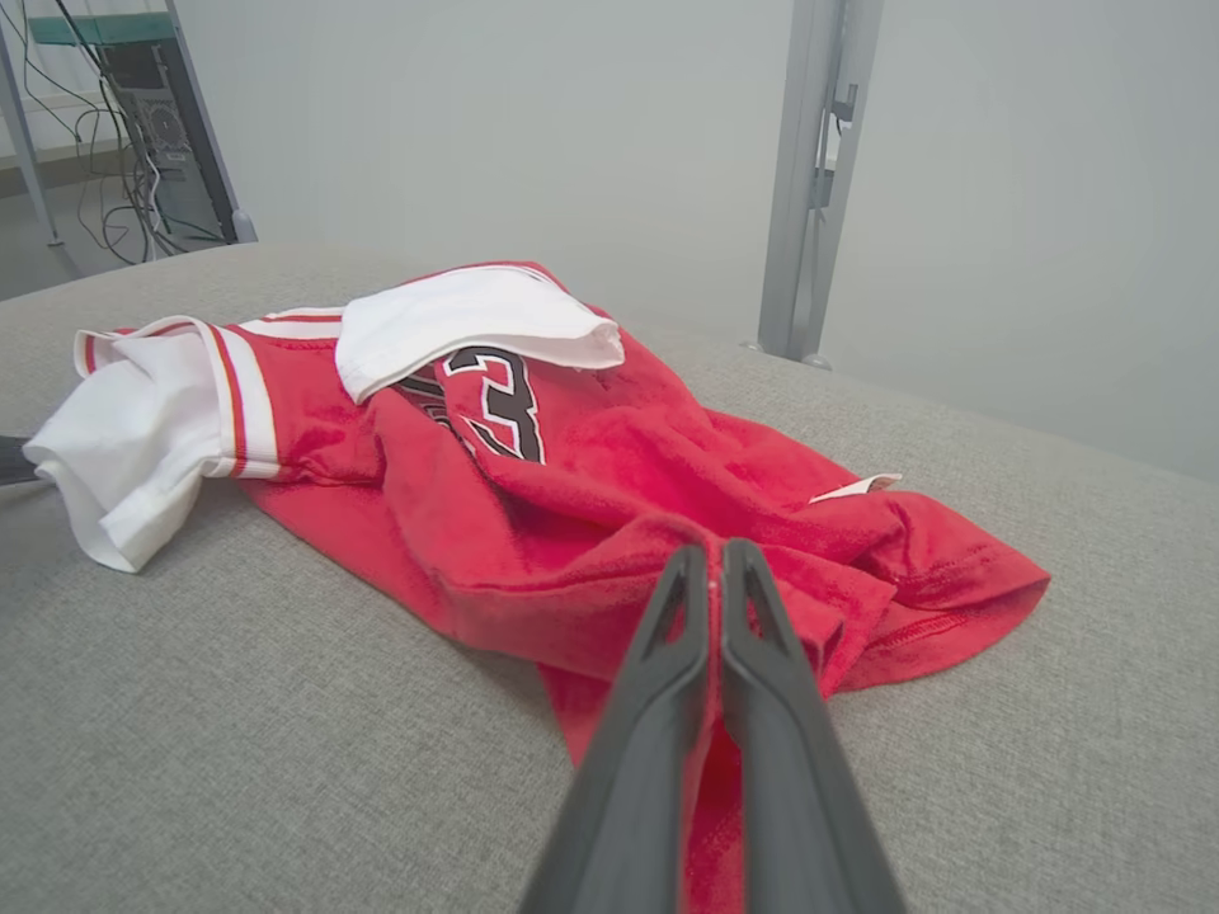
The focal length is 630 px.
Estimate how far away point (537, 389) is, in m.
0.269
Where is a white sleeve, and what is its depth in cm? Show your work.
Location: (127, 448)
Endpoints: (70, 514), (212, 355)
Apparent span = sqrt((212 - 70)^2 + (514 - 355)^2) = 213 px
True span: about 7.6 cm
Distance from the camera = focal length * true span / apparent span = 630 * 7.6 / 213 = 22.5 cm
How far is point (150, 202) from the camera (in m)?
1.315
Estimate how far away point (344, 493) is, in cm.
23.9
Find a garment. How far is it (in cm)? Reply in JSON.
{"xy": [455, 429], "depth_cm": 22.8}
